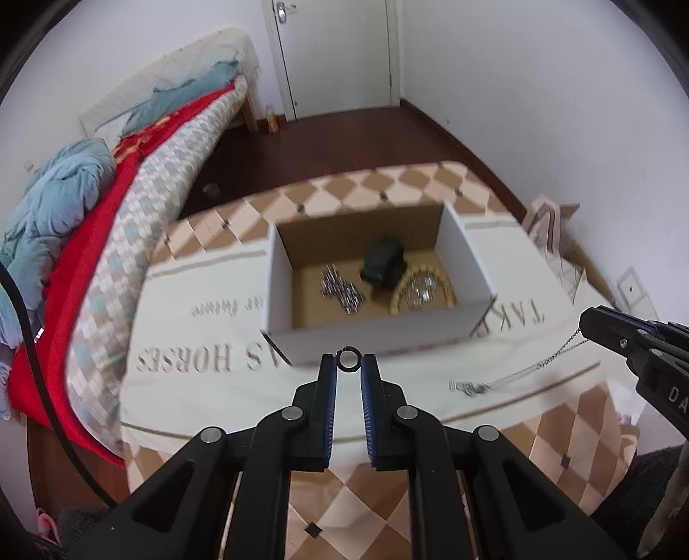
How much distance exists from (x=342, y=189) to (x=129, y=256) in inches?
16.06

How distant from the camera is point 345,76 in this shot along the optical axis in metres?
1.510

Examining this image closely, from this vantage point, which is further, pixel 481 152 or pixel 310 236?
pixel 481 152

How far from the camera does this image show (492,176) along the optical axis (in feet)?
3.348

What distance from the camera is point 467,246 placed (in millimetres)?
214

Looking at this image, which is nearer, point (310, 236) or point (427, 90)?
point (310, 236)

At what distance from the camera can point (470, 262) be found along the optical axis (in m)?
0.212

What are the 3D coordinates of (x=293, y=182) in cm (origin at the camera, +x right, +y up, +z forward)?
(-25.6, 54.1, 119.8)

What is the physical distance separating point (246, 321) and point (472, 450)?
0.832 ft

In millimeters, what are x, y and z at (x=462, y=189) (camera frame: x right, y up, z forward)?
(183, 163, 367)

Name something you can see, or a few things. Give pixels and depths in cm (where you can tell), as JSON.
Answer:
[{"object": "box", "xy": [380, 331], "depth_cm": 19.5}, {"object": "ring", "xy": [347, 359]}]

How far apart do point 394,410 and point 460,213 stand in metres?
0.327

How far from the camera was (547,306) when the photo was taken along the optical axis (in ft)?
0.804

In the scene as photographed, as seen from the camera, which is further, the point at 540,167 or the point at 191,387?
the point at 540,167

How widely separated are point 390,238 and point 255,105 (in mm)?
2043

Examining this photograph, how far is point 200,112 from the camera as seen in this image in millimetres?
823

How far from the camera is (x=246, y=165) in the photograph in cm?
137.0

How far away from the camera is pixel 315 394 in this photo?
9.3 centimetres
